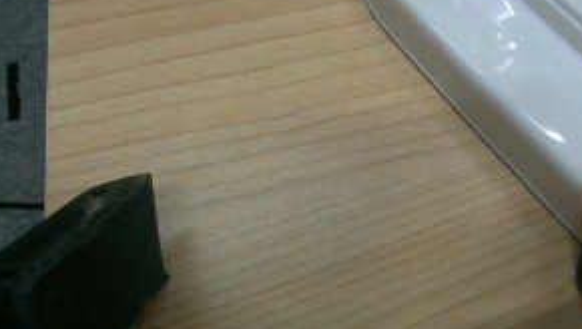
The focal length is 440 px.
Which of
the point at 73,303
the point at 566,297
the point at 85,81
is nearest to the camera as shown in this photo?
the point at 73,303

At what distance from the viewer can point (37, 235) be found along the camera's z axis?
0.232 feet

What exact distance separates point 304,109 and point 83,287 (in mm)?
69

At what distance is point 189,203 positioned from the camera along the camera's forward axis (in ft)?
0.356

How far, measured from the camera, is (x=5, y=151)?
0.825 m

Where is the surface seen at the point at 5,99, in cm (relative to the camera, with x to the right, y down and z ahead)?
(-53.8, -12.3, 87.5)

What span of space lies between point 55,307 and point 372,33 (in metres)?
0.104

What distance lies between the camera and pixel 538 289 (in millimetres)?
92

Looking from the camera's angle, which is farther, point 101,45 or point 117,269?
point 101,45

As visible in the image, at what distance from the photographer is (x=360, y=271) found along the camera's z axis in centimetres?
9.8

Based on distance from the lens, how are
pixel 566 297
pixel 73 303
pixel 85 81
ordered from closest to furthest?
pixel 73 303 < pixel 566 297 < pixel 85 81

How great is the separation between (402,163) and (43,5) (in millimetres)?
1083

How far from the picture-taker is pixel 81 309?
0.224 feet

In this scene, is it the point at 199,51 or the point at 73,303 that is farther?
the point at 199,51

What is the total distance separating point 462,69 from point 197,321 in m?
0.087

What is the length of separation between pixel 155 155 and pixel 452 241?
7.7 cm

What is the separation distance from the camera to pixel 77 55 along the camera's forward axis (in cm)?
13.1

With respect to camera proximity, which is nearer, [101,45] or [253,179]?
[253,179]

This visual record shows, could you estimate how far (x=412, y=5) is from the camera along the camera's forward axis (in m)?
0.114

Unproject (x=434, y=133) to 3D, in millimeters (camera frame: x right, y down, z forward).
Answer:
(38, -8, 112)

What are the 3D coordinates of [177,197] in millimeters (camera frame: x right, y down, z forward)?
(-27, 8, 109)

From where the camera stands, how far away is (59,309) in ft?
0.210

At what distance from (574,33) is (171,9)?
117 mm
